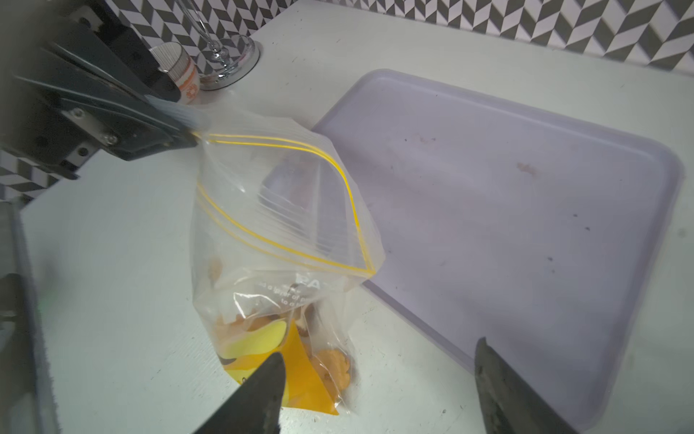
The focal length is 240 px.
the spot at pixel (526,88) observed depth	33.0 cm
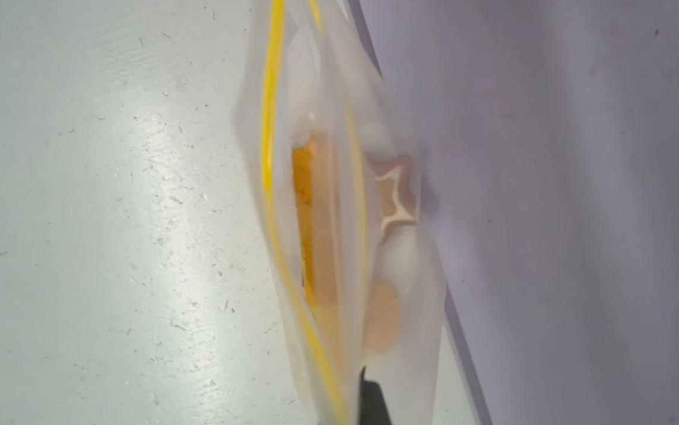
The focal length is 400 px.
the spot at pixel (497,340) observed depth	24.9 cm
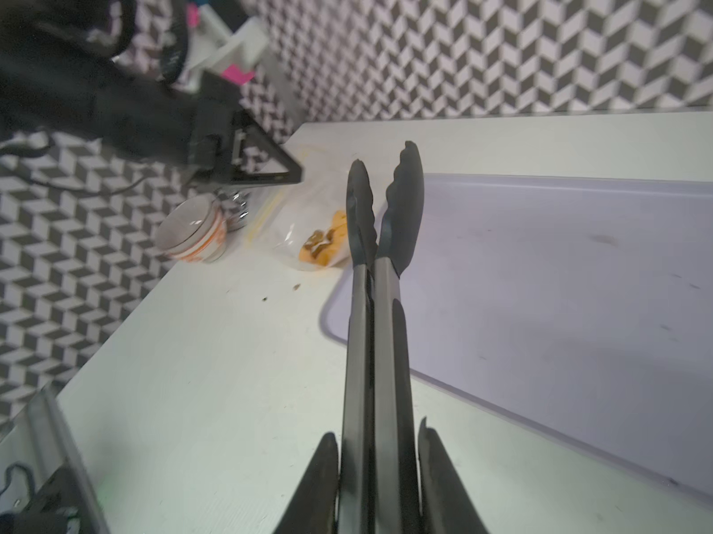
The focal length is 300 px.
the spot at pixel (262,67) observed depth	69.7 cm
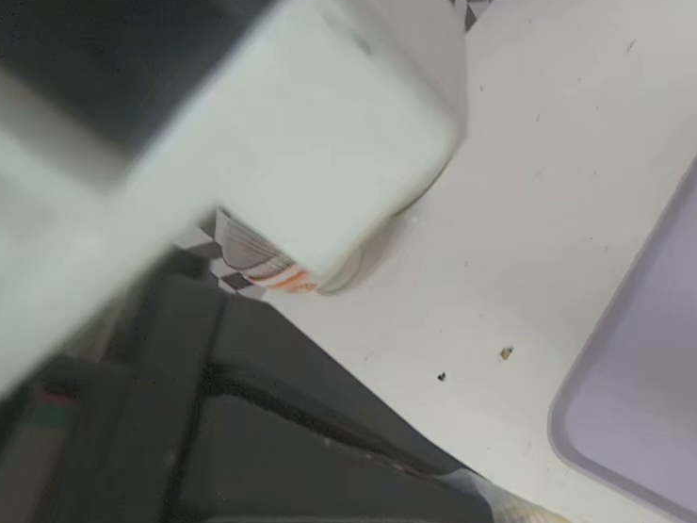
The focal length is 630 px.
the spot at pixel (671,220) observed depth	37.4 cm
